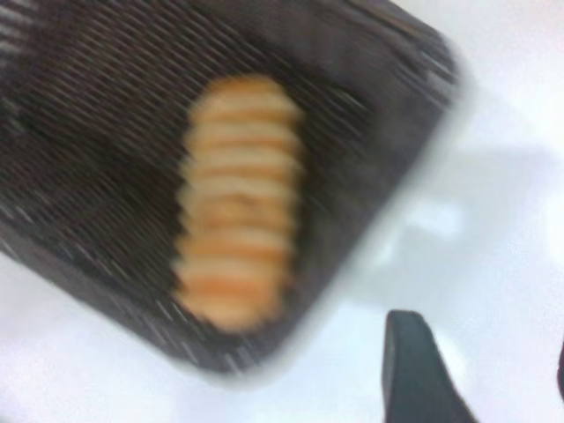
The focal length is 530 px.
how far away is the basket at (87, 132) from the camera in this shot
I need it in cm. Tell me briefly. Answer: Roughly 36.4 centimeters.
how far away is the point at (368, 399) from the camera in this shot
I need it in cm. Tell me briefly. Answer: Around 34.8 centimeters.
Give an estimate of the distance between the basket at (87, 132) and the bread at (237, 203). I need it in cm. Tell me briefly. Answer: 14.8 centimeters
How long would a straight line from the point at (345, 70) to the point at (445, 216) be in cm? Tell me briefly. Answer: Just about 10.9 centimeters.
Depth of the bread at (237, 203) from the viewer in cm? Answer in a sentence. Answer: I'd say 27.5 centimeters.
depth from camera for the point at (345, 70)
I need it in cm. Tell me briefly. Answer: Maybe 30.7 centimeters.
